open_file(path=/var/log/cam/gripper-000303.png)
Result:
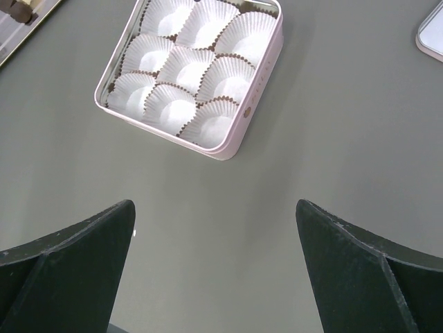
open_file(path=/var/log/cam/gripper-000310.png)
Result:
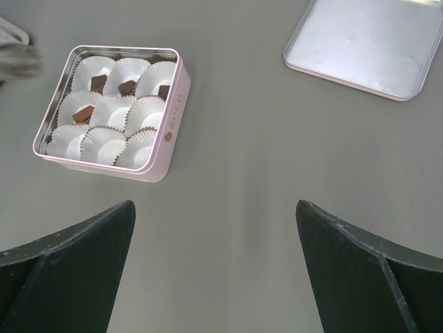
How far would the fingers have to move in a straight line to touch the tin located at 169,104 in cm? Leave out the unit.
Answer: 24.3
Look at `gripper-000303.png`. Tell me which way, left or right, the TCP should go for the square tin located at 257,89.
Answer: right
